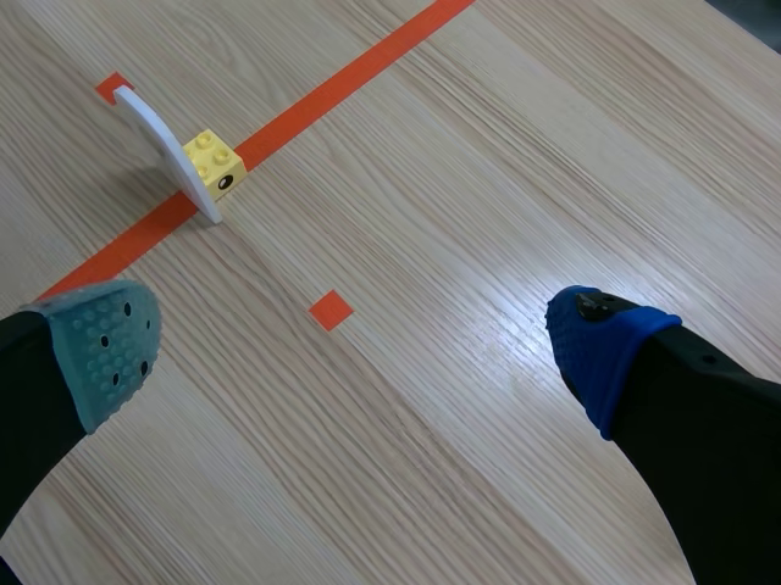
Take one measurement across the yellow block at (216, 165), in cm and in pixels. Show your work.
Physical size: about 3.6 cm
Endpoints: (195, 137), (232, 186)
Size in pixels = sqrt((232 - 195)^2 + (186 - 137)^2) = 61 px
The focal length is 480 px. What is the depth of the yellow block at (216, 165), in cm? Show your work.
Distance = focal length * physical size / size in pixels = 480 * 3.6 / 61 = 28.3 cm
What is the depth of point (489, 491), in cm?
26.8
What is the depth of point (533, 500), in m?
0.269
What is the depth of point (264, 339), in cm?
28.2
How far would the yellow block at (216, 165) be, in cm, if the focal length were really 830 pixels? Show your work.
Distance = focal length * physical size / size in pixels = 830 * 3.6 / 61 = 49.0 cm
